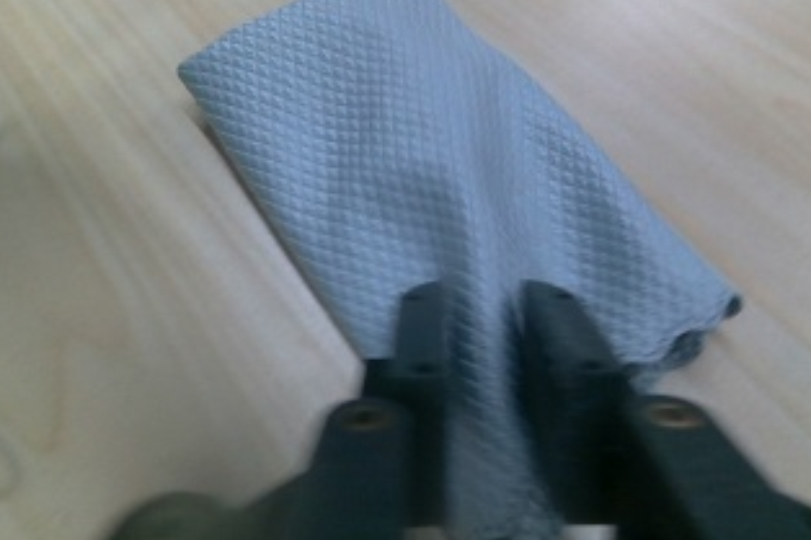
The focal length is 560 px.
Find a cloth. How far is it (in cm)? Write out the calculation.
Pixel: (442, 153)
Edges: (336, 322), (605, 158)
Apparent span = √((605 - 336)² + (322 - 158)²) = 315 px
Real span ≈ 6.4 cm
Distance from the camera = focal length · real span / apparent span = 560 · 6.4 / 315 = 11.4 cm
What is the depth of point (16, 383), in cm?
11.7
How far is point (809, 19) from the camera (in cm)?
16.0
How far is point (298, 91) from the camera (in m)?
0.133
